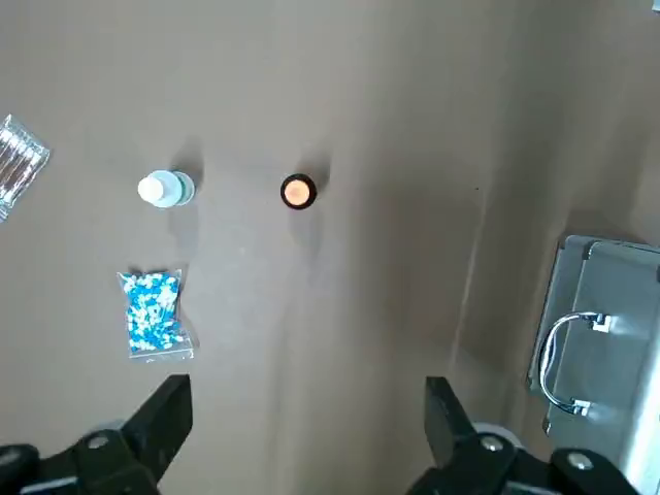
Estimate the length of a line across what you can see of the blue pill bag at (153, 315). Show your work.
Physical size ≈ 7.5 cm
Endpoints: (125, 320), (177, 312)
Apparent size = √((177 − 125)² + (320 − 312)²) = 53 px
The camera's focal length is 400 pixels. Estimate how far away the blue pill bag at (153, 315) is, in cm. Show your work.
Depth = focal length × physical size ÷ apparent size = 400 × 7.5 ÷ 53 = 56.6 cm
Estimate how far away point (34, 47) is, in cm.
51.7
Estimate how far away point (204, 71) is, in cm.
53.0
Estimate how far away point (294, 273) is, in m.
0.582
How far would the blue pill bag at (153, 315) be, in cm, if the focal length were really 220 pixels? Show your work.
Depth = focal length × physical size ÷ apparent size = 220 × 7.5 ÷ 53 = 31.1 cm
